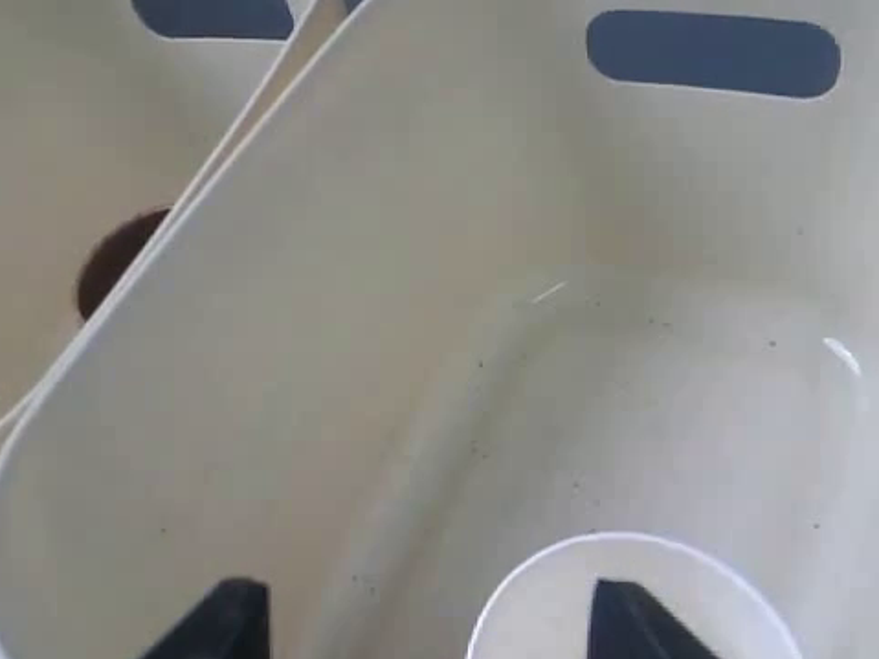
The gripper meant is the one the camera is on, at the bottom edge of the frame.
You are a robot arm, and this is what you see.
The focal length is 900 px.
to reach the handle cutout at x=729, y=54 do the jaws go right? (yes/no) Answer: yes
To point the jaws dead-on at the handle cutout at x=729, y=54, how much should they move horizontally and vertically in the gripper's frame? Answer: right by 0.089 metres; up by 0.074 metres
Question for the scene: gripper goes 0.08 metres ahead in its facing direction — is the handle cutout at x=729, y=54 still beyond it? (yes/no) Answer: yes
